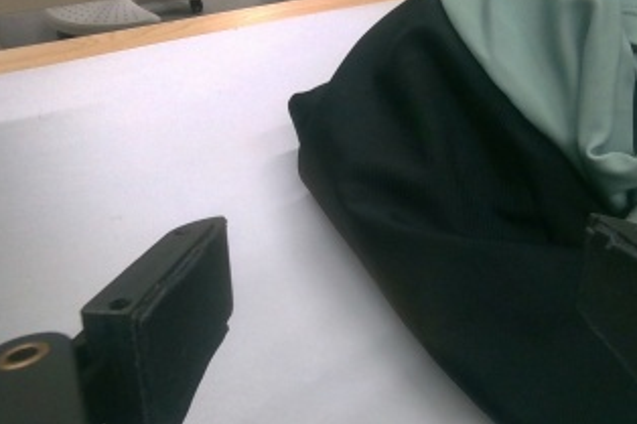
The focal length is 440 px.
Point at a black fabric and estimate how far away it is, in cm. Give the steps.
Position in the image: (457, 199)
Endpoints: (415, 331), (592, 195)
Size in the image = sqrt((592 - 415)^2 + (331 - 195)^2) = 223 px
Actual size ≈ 8.9 cm
Depth = focal length * actual size / size in the image = 440 * 8.9 / 223 = 17.6 cm
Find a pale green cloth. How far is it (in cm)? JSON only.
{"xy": [560, 27], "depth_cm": 17.5}
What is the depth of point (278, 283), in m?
0.194
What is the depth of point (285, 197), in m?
0.233
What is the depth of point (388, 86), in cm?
19.6
